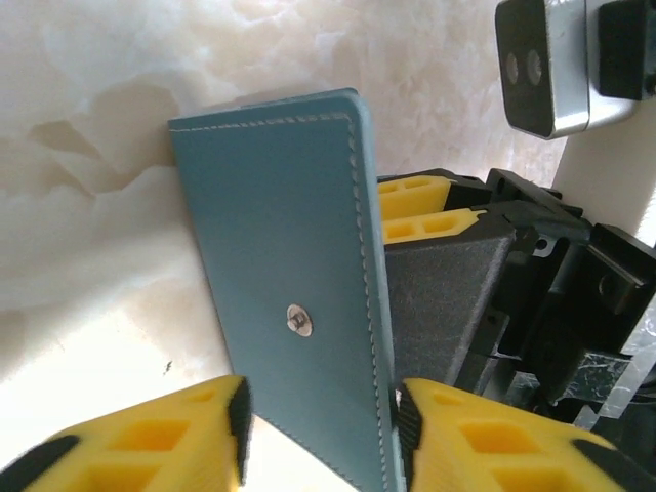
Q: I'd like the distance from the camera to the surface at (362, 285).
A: I'd say 88 millimeters.
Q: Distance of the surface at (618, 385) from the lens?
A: About 101 millimeters.
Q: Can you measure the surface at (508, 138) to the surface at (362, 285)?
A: 327 millimeters
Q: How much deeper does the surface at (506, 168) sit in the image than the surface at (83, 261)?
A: About 252 millimeters.
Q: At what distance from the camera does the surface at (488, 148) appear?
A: Roughly 321 millimeters.
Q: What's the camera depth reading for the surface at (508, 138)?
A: Maybe 355 millimeters.
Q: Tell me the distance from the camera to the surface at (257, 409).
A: Approximately 148 millimeters.
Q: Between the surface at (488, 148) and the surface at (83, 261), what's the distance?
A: I get 302 millimeters.
